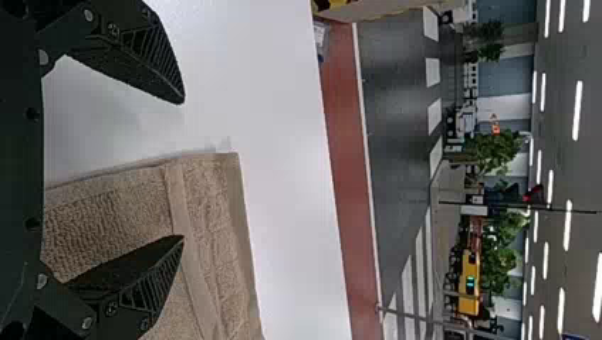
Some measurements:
Input: How much depth separates the surface at column 173, row 157 from the surface at column 419, row 267? A rough figure will do.
Output: approx. 17 ft
Input: What depth does the camera see the surface at column 357, row 89 at? A rough figure will do.
Output: approx. 9 ft
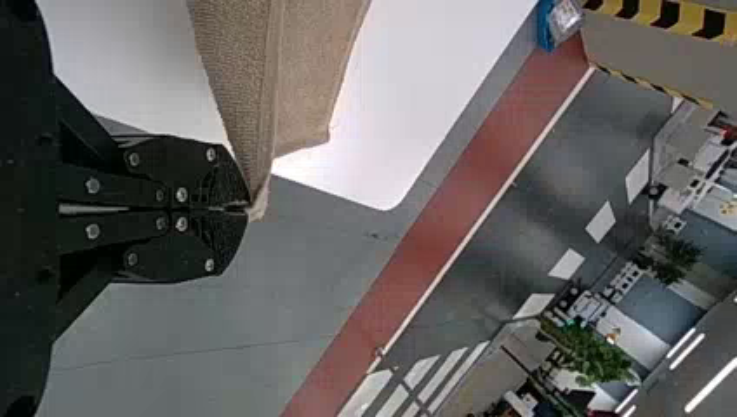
Input: How much depth separates the surface at column 148, row 110 from the surface at column 631, row 46? A rough figure will do.
Output: approx. 6 ft
Input: What depth does the camera see the surface at column 567, row 395 at? A rough figure will do.
Output: approx. 18 ft
